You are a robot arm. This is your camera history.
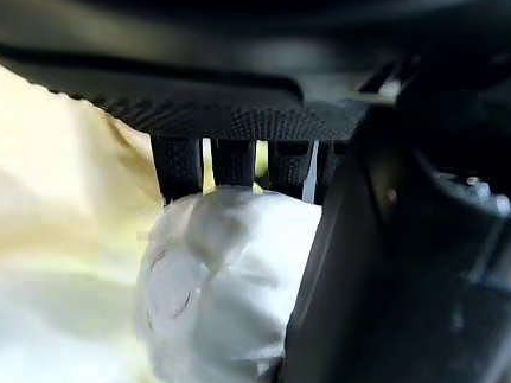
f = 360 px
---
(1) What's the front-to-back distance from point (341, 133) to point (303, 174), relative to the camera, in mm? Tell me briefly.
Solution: Something like 55 mm.
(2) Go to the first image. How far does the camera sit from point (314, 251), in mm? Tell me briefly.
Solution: Maybe 64 mm.
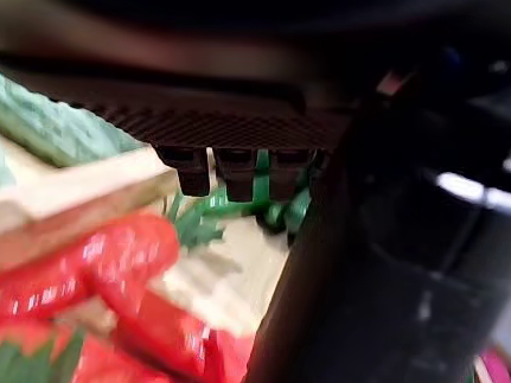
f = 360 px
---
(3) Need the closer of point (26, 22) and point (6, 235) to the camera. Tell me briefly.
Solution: Should be point (26, 22).
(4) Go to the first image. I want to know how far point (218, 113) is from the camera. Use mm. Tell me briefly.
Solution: Around 75 mm.
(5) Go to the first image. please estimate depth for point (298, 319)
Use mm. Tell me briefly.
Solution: Maybe 70 mm.
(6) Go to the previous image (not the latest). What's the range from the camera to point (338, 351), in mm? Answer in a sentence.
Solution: Point (338, 351) sits about 57 mm away.
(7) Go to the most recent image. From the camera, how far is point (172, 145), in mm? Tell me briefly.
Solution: 94 mm.
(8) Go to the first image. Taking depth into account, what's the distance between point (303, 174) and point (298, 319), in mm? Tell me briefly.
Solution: ~75 mm
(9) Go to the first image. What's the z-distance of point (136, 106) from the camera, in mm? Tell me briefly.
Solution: Looks like 73 mm.
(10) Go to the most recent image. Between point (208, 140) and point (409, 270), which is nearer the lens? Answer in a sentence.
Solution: Point (409, 270) is closer.
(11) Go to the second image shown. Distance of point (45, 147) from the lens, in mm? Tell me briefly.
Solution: 217 mm from the camera.
